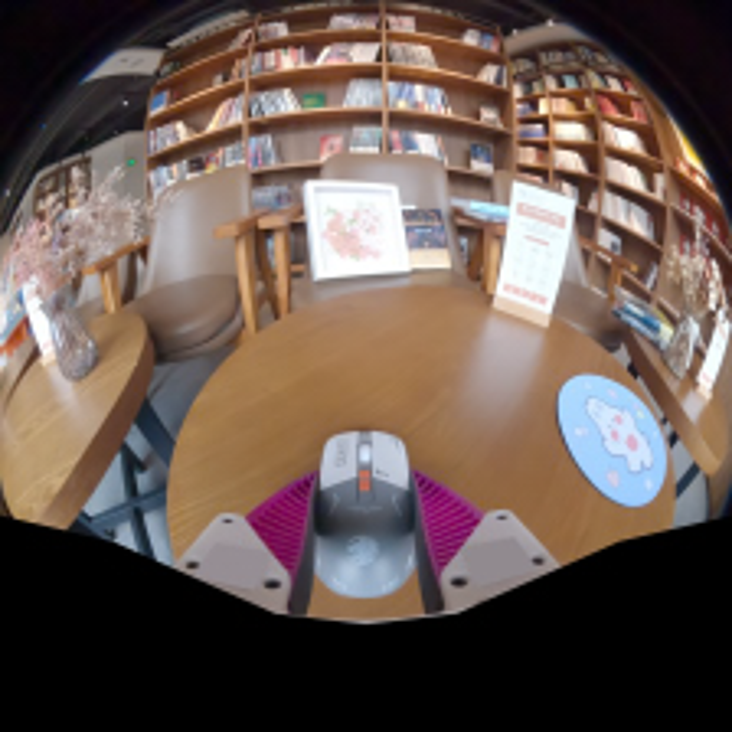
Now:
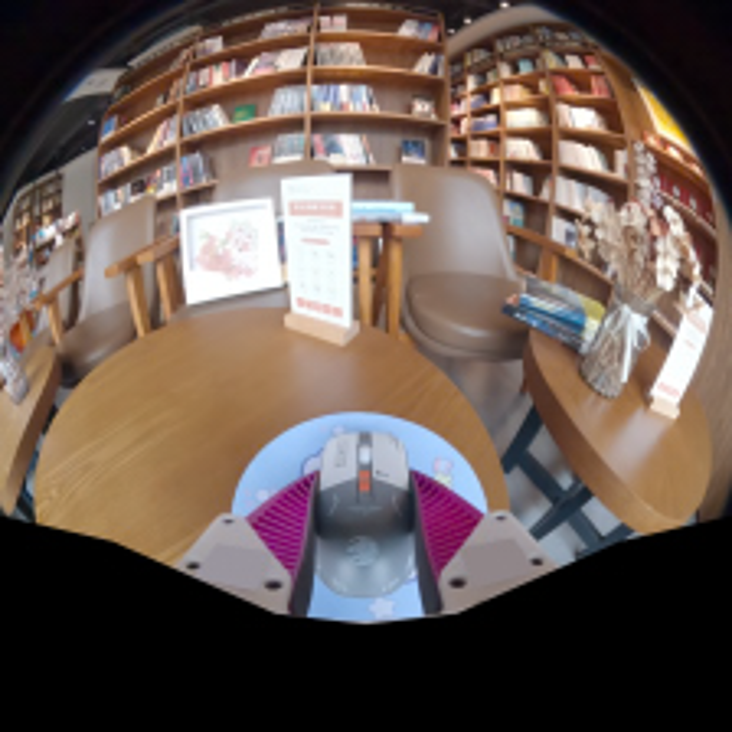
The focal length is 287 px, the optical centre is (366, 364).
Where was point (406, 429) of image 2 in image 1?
[614, 386]
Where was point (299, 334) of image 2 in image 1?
[504, 314]
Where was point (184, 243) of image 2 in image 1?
[312, 215]
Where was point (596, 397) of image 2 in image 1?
[673, 377]
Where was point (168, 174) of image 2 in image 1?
[232, 154]
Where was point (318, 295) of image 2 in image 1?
[528, 285]
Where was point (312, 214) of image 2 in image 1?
[539, 219]
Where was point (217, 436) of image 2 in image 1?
[514, 393]
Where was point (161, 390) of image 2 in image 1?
[413, 353]
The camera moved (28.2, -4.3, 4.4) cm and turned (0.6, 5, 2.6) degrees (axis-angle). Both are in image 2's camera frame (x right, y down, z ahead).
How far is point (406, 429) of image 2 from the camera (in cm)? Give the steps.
Same point in image 1: (614, 386)
Lens distortion: too large to triangulate
Estimated depth ≈ 26.4 cm
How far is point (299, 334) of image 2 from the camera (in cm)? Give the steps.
Same point in image 1: (504, 314)
Lens distortion: too large to triangulate
Estimated depth ≈ 39.7 cm
